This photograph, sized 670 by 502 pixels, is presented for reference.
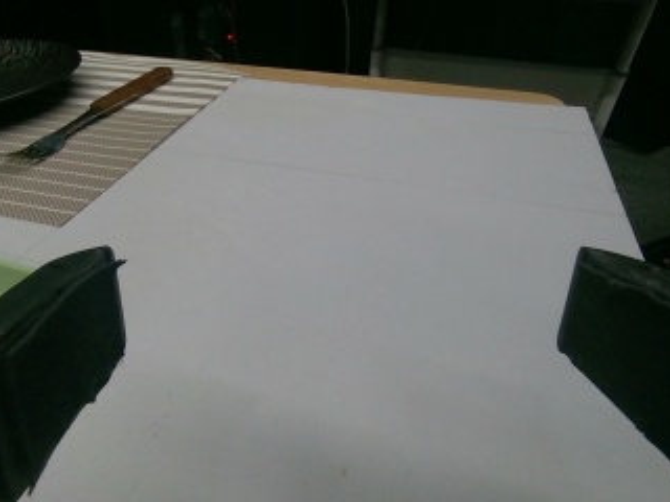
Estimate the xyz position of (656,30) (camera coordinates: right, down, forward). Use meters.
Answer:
(1.046, -0.723, 1.558)

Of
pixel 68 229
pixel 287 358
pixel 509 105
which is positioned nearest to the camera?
pixel 287 358

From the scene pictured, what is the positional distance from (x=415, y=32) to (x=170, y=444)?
1646mm

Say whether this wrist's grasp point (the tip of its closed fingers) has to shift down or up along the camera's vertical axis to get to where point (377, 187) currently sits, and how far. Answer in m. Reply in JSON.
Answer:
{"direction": "up", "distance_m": 0.044}

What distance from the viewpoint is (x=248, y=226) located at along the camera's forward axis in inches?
9.14

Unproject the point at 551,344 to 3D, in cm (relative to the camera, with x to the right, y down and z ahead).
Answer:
(8.3, 3.6, 18.1)

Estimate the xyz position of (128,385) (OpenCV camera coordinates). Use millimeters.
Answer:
(-73, 48, 156)

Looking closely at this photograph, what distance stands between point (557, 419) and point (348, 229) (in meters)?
0.123

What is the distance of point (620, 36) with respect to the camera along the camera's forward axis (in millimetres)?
1416

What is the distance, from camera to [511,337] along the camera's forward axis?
7.19 inches

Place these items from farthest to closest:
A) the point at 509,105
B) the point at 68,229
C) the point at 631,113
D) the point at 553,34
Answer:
the point at 631,113, the point at 553,34, the point at 509,105, the point at 68,229

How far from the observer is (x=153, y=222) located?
232 mm

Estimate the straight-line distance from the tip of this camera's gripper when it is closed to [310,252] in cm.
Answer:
10.7

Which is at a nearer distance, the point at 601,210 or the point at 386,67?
the point at 601,210

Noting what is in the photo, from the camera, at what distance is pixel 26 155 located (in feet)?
0.928

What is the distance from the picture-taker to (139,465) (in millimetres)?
135

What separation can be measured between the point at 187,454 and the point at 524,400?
0.114 metres

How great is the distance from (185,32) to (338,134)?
5.400 feet

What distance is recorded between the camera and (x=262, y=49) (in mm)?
1781

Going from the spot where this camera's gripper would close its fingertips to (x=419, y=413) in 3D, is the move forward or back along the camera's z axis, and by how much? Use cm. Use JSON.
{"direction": "forward", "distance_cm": 4.2}

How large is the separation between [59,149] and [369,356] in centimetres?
25.4

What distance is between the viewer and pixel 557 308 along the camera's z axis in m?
0.196

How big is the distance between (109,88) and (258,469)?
1.209 feet

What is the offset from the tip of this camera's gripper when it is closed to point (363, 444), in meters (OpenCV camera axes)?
(0.008, 0.055, 0.032)

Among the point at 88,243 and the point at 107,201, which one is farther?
the point at 107,201

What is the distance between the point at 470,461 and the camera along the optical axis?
142 millimetres

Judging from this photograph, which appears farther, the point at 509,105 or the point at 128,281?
the point at 509,105
